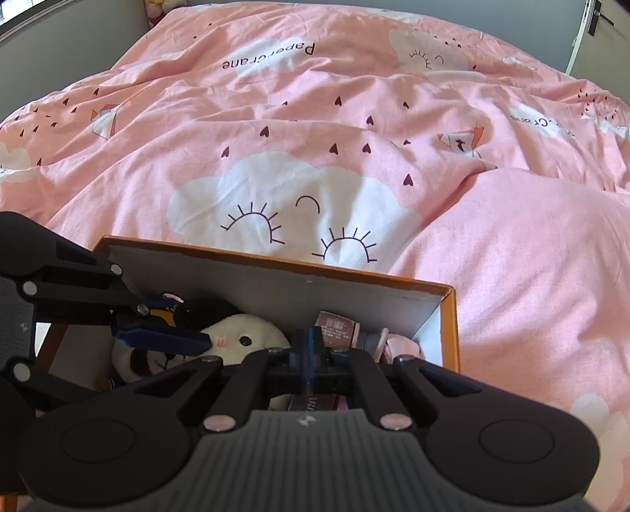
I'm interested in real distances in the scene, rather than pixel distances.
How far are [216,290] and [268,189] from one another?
0.423ft

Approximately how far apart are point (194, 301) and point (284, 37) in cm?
48.9

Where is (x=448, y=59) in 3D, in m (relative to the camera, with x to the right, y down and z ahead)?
(0.294, -0.434, 0.510)

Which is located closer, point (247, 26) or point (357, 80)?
point (357, 80)

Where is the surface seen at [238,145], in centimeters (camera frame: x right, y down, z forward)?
(-8.0, -11.6, 29.3)

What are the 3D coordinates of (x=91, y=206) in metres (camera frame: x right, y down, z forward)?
(-0.248, -0.057, 0.265)

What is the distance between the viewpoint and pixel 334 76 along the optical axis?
0.38 metres

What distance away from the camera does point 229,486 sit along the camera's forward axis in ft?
0.11

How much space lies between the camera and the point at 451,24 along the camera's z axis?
634 mm

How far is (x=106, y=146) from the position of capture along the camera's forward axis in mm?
315

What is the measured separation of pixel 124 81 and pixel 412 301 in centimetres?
59.3

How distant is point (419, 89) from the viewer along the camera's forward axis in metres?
0.40

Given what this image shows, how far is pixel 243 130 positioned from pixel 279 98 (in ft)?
0.46

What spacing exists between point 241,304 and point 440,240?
0.17 m

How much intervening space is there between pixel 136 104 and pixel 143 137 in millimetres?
122

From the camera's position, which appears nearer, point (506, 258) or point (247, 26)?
point (506, 258)

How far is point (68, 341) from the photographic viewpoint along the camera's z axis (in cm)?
12.9

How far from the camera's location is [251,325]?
0.17m

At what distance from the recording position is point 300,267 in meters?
0.15

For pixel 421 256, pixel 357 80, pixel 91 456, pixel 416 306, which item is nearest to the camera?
pixel 91 456

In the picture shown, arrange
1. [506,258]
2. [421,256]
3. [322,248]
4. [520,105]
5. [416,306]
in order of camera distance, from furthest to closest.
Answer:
1. [520,105]
2. [322,248]
3. [421,256]
4. [506,258]
5. [416,306]

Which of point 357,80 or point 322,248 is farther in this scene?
point 357,80

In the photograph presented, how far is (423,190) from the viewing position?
0.873 feet
